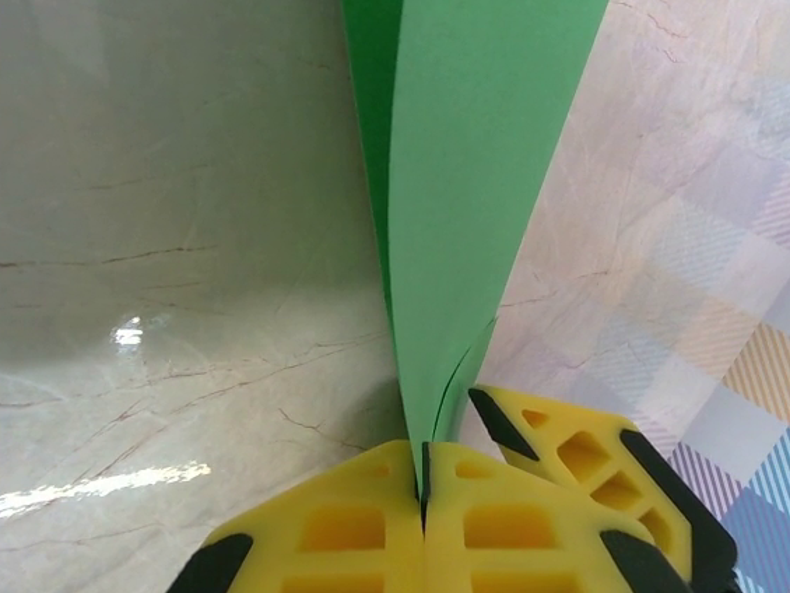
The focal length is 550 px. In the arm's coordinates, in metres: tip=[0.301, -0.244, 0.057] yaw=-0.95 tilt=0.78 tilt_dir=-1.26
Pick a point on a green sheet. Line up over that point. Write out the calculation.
Green sheet: at (492, 10)
Spot straight below the gripper: (294, 348)
Offset right in the image ≈ 0.048 m
Offset up in the image ≈ 0.060 m
Image right, in the arm's axes = (cos(yaw), sin(yaw)) = (cos(-0.95), sin(-0.95)) = (0.582, -0.813)
Image up, in the arm's axes = (-sin(yaw), cos(yaw)) = (0.813, 0.582)
Move = offset right × image right + offset up × image up = 0.048 × (0.582, -0.813) + 0.060 × (0.813, 0.582) = (0.077, -0.004) m
Target = tip + move = (0.301, -0.244) + (0.077, -0.004) = (0.378, -0.248) m
Distance to move = √(0.077² + (-0.004)²) = 0.077 m
Lined up before moving (within 0.02 m)? 0.077 ≥ 0.02, so no
